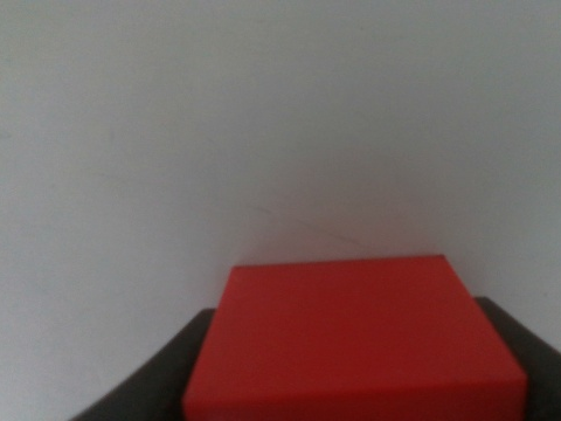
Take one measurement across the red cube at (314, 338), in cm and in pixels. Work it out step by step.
Actual size ≈ 5.3 cm
Opposite edges: (206, 338), (499, 338)
Size in pixels = 499 - 206 = 293 px
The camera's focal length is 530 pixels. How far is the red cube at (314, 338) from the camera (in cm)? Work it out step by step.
Depth = focal length × actual size / size in pixels = 530 × 5.3 / 293 = 9.6 cm
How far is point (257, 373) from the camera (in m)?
0.087
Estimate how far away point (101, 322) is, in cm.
12.4
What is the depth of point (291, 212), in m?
0.122
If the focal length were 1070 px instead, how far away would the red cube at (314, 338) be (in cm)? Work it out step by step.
Depth = focal length × actual size / size in pixels = 1070 × 5.3 / 293 = 19.4 cm
